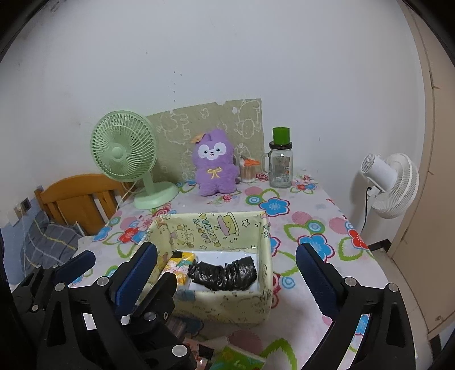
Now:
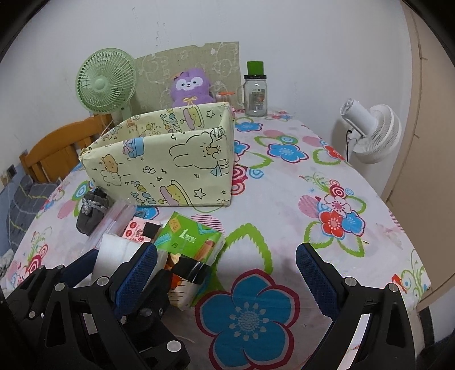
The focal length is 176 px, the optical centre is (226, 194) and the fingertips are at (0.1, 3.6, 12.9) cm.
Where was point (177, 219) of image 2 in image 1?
[229, 352]
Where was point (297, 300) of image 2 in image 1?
out of view
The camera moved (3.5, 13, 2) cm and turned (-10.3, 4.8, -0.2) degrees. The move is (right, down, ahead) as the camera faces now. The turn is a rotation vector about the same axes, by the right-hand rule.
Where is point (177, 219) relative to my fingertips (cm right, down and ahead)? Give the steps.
Match in image 1: (229, 352)
Lens distortion: too large to triangulate
Depth ≈ 14.8 cm
Right of the camera ≈ -4.3 cm
Down from the camera ≈ 2.1 cm
From the fingertips = (right, down, depth) − fingertips = (-4.3, 2.1, 14.8) − (0.1, 3.6, 12.9) = (-4.4, -1.5, 1.9) cm
Between the fingers? no
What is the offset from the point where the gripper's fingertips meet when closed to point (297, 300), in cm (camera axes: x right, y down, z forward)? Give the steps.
Match in image 1: out of view, so can't triangulate
Depth ≈ 11.9 cm
Right of the camera ≈ 5.9 cm
Down from the camera ≈ 8.9 cm
From the fingertips = (right, down, depth) − fingertips = (5.9, 8.9, 11.9) − (0.1, 3.6, 12.9) = (5.8, 5.3, -1.0) cm
Between the fingers? no
